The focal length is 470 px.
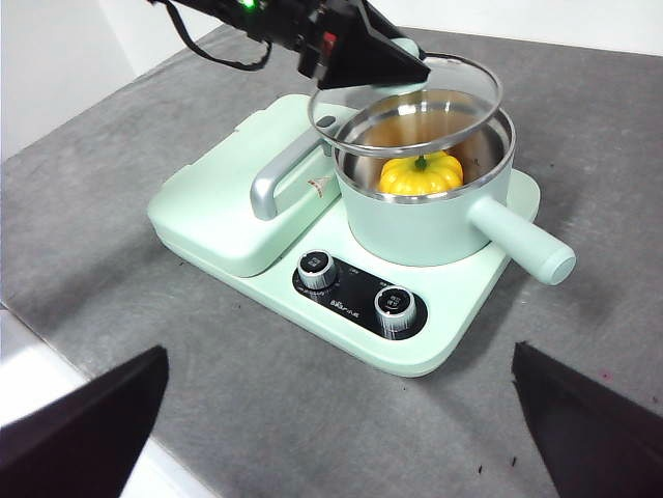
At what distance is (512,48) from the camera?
29.78 inches

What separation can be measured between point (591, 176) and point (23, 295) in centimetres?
68.5

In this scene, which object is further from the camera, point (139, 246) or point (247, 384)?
point (139, 246)

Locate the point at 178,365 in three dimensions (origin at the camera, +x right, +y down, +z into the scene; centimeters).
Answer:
(-15.9, 11.7, 46.2)

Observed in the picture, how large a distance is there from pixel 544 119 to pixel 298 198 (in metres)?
0.366

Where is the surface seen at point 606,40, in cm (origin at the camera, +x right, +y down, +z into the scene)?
(40.0, -31.0, 70.3)

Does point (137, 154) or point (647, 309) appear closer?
point (647, 309)

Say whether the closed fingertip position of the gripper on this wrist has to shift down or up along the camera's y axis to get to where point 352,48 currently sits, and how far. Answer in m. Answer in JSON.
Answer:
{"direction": "up", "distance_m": 0.185}

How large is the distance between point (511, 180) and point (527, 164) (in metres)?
0.111

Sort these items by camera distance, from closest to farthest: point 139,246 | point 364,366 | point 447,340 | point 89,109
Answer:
point 447,340
point 364,366
point 139,246
point 89,109

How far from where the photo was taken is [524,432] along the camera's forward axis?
1.200 ft

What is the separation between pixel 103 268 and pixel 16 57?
3.574ft

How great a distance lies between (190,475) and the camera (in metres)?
0.388

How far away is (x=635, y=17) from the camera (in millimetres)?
660

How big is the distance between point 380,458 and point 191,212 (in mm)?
295

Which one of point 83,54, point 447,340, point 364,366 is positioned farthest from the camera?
point 83,54

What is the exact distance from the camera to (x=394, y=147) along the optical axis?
380 millimetres

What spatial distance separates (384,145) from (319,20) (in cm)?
11.2

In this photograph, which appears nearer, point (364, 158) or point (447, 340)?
point (447, 340)

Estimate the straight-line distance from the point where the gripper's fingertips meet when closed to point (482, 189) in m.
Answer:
0.278

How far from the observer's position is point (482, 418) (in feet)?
1.239

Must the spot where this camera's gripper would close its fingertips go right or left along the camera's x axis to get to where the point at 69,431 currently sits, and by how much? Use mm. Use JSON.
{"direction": "left", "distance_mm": 50}

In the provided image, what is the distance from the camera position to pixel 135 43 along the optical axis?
144.4cm

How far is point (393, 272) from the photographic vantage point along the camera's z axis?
42.4cm

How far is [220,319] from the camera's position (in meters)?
0.492

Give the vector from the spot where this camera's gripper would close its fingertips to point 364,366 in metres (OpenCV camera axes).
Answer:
(0.021, 0.079, 0.302)

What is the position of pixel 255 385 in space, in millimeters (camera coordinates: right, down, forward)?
(-78, 128, 433)
